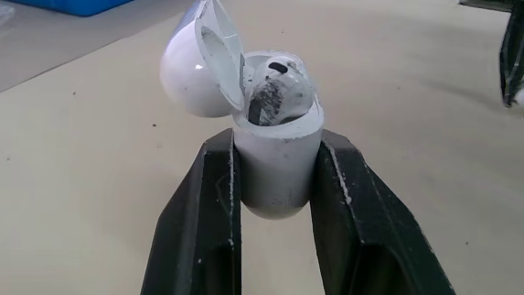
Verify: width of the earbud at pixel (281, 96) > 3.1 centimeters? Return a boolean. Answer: False
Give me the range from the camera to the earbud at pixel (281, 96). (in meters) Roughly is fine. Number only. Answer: 0.08
